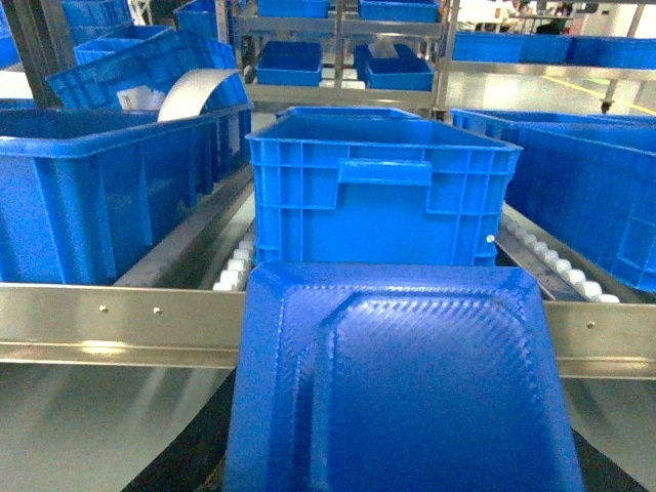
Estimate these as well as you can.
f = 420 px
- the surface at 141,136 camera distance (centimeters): 49.8
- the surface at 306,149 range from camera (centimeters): 45.4
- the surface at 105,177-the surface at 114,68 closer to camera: surface at 105,177
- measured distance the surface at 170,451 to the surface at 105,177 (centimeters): 44.3
